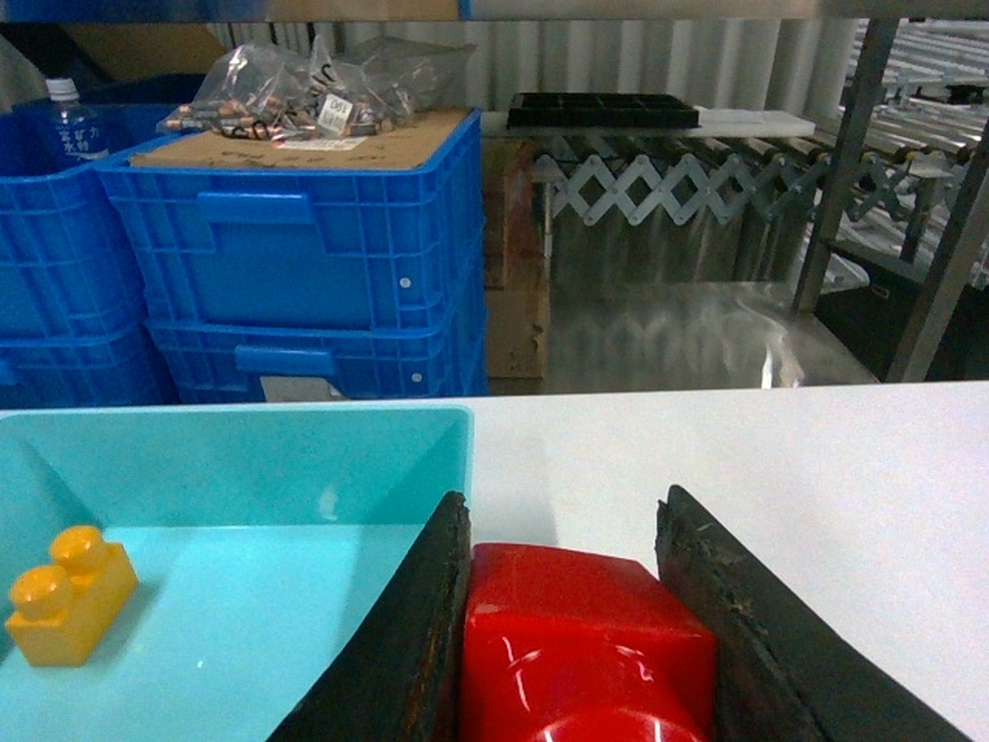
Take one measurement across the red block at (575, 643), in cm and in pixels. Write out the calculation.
Real span: about 3.2 cm
Endpoints: (462, 643), (716, 643)
Span in the image = 716 - 462 = 254 px
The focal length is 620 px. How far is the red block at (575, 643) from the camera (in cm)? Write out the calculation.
Depth = focal length * real span / span in the image = 620 * 3.2 / 254 = 7.8 cm
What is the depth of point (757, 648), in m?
0.071
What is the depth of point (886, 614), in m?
0.405
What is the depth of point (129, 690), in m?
0.350
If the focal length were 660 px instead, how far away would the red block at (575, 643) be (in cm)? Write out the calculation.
Depth = focal length * real span / span in the image = 660 * 3.2 / 254 = 8.3 cm
